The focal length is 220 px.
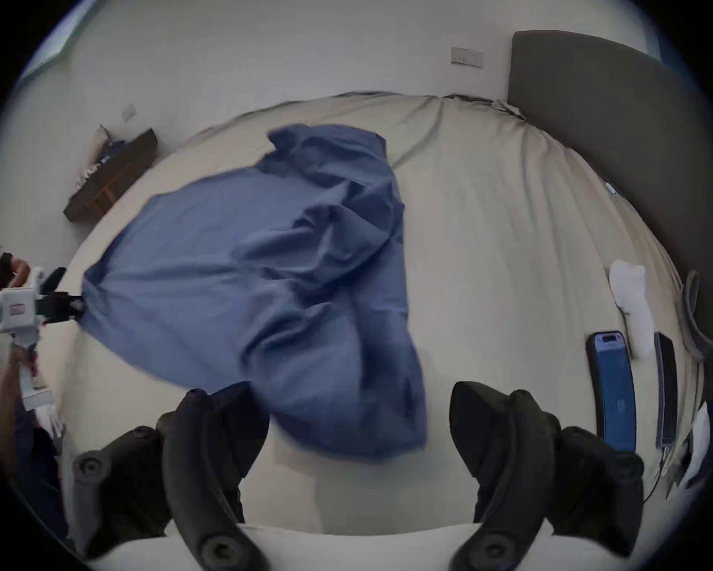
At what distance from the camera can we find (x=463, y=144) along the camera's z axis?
0.372m

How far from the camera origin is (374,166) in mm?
262

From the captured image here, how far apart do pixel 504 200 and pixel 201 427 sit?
0.363 metres

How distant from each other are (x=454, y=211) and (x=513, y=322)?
146mm

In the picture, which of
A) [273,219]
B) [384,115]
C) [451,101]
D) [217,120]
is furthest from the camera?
[217,120]

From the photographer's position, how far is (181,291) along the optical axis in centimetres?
20.5

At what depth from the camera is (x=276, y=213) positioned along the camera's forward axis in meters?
0.265

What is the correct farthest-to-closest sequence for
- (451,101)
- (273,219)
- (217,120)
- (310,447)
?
(217,120), (451,101), (273,219), (310,447)

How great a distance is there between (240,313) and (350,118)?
61.6 cm

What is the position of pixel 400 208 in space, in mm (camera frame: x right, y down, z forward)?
(50, -88, 241)

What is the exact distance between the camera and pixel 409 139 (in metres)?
0.389

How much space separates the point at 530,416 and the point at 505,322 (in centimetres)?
12.6

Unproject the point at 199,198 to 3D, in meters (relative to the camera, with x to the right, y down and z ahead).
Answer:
(-0.302, -0.168, 0.340)

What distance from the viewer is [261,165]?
0.351m

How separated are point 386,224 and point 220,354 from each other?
0.194m

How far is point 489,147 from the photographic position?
365mm

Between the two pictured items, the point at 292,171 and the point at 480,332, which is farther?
the point at 292,171

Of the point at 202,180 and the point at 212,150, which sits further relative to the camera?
the point at 212,150

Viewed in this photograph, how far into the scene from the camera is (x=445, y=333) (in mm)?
158

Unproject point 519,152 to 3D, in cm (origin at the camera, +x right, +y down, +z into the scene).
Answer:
(37.0, -30.4, 35.9)

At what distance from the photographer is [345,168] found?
0.874ft

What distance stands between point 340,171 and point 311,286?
172mm

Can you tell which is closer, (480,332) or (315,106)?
(480,332)
